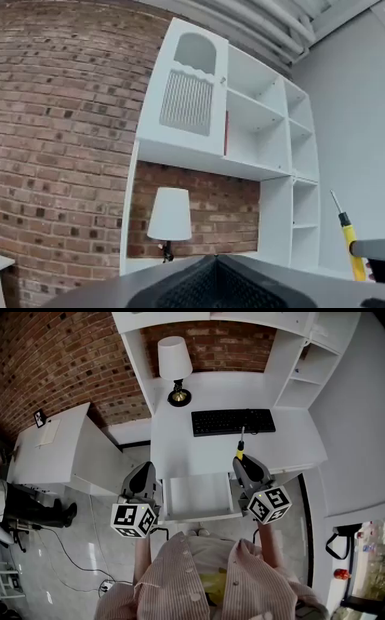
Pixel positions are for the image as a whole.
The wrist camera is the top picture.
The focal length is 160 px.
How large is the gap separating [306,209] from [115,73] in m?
1.374

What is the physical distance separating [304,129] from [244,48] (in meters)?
0.984

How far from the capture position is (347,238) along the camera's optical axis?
0.166 metres

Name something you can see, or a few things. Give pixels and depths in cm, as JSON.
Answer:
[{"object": "screwdriver", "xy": [348, 232], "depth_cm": 16.7}]

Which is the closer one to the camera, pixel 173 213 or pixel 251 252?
pixel 173 213

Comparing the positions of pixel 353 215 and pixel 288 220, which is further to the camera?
pixel 353 215

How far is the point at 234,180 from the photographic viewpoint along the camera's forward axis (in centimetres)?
94.1

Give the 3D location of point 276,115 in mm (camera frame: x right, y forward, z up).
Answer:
(440, 802, 219)

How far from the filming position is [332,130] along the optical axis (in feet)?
3.372

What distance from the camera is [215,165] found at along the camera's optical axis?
689 mm

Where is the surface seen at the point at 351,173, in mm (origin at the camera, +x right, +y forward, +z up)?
(1093, 822, -101)

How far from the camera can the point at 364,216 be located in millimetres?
654

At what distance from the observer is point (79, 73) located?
2.604 feet

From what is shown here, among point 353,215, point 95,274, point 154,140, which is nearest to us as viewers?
point 154,140

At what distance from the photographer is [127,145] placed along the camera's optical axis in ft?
2.593

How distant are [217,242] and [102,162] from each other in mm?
720

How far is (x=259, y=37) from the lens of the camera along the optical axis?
1231 mm

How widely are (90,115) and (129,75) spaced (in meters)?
0.316
